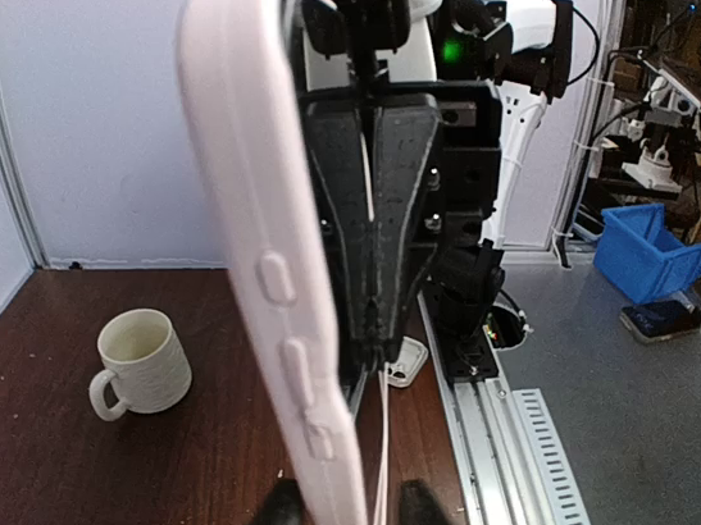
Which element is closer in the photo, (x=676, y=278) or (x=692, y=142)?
(x=676, y=278)

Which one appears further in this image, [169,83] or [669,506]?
[169,83]

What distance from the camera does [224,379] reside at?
0.500 m

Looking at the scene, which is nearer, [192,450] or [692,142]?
[192,450]

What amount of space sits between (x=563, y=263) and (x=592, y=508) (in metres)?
0.473

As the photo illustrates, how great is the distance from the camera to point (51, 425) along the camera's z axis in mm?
413

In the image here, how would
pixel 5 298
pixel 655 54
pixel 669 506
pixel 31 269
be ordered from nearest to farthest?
pixel 669 506 < pixel 655 54 < pixel 5 298 < pixel 31 269

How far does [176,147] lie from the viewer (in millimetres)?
639

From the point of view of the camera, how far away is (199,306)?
24.15 inches

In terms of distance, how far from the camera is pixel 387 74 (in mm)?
146

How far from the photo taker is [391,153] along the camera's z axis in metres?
0.132

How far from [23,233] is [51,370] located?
0.362m

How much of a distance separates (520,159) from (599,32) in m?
0.321

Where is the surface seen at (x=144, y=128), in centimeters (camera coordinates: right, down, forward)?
(-32.9, -21.6, 61.6)

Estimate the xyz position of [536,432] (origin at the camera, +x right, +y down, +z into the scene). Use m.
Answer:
(0.213, 0.193, 0.436)

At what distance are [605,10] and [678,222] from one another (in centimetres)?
106.9

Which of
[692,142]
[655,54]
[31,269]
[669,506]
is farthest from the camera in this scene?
[692,142]

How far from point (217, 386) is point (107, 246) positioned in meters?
0.428

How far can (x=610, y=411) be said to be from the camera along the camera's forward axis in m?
0.454

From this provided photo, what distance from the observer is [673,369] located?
0.504m

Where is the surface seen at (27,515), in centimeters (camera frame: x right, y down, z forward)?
(-34.2, 26.5, 31.2)

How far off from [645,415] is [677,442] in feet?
0.193

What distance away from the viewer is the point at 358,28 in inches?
4.76
